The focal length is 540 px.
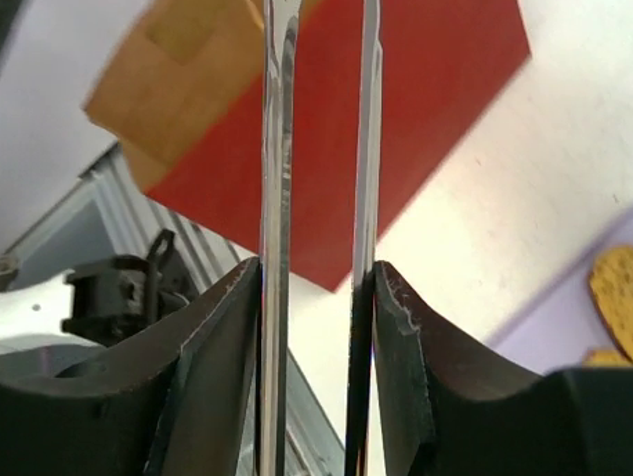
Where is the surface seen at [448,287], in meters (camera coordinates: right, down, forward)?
(0.123, 0.045, 0.501)

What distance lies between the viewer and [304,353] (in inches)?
21.57

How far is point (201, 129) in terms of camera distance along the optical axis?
47.7 centimetres

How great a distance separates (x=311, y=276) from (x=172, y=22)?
247mm

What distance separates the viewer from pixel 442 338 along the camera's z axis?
9.2 centimetres

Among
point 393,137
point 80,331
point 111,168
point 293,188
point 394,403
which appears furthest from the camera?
point 111,168

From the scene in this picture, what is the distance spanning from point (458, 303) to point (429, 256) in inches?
2.13

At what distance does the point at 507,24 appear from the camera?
47.4cm

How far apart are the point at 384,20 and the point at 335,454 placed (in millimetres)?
380

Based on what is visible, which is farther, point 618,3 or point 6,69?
point 6,69

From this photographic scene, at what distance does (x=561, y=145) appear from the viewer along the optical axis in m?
0.492

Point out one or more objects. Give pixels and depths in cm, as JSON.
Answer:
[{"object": "bag", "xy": [442, 40], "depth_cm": 42.0}]

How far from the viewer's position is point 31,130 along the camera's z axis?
0.699 meters

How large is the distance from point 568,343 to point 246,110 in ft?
1.038

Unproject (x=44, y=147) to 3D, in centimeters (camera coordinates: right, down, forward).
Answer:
(-36.0, -12.1, 72.5)

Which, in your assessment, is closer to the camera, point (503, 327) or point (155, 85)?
point (155, 85)

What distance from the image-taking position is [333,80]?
0.359 metres

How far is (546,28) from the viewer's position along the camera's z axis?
53.7cm
